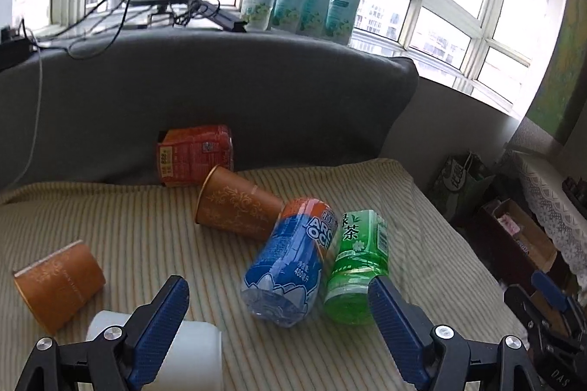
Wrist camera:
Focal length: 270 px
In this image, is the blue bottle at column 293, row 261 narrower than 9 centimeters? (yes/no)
yes

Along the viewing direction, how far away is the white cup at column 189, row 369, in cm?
It's roughly 13.9 centimeters from the lens.

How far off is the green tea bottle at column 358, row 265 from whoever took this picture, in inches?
Somewhere near 9.1 inches.

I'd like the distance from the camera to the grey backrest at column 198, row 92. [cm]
Depth: 31.9 centimeters.

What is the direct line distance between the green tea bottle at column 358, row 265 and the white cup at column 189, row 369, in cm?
Close to 16.6 centimeters.

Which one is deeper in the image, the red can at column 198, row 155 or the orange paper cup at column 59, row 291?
I think the red can.

